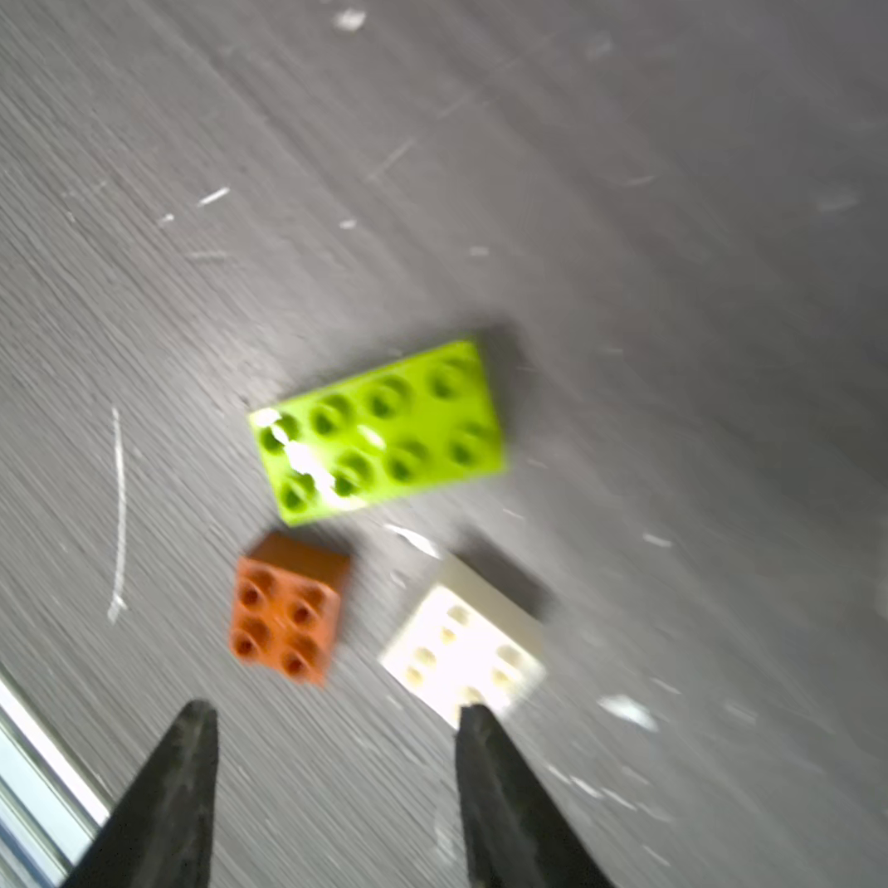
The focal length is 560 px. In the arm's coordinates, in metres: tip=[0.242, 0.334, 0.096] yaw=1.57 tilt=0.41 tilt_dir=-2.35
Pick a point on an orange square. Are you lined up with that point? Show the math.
Orange square: pixel (290, 621)
Going straight down, the gripper lands at: (449, 574)
Error right in the picture ~ -0.044 m
Error up in the picture ~ -0.016 m
Picture right, in the arm's axes = (cos(yaw), sin(yaw)) = (cos(1.57), sin(1.57)) = (0.001, 1.000)
Picture up, in the arm's axes = (-sin(yaw), cos(yaw)) = (-1.000, 0.001)
Move = error right * picture right + error up * picture up = -0.044 * (0.001, 1.000) + (-0.016) * (-1.000, 0.001) = (0.016, -0.044) m
Goal = tip + move = (0.242, 0.334) + (0.016, -0.044) = (0.258, 0.290) m
Length of the move = sqrt(0.016**2 + (-0.044)**2) = 0.047 m
Lined up (within 0.02 m)? 0.047 >= 0.02, so no
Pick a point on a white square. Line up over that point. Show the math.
White square: pixel (465, 651)
Going straight down, the gripper lands at: (449, 574)
Error right in the picture ~ 0.005 m
Error up in the picture ~ -0.018 m
Picture right, in the arm's axes = (cos(yaw), sin(yaw)) = (cos(1.57), sin(1.57)) = (0.001, 1.000)
Picture up, in the arm's axes = (-sin(yaw), cos(yaw)) = (-1.000, 0.001)
Move = error right * picture right + error up * picture up = 0.005 * (0.001, 1.000) + (-0.018) * (-1.000, 0.001) = (0.018, 0.005) m
Goal = tip + move = (0.242, 0.334) + (0.018, 0.005) = (0.260, 0.339) m
Length of the move = sqrt(0.018**2 + 0.005**2) = 0.019 m
Lined up already (within 0.02 m)? 0.019 < 0.02, so yes
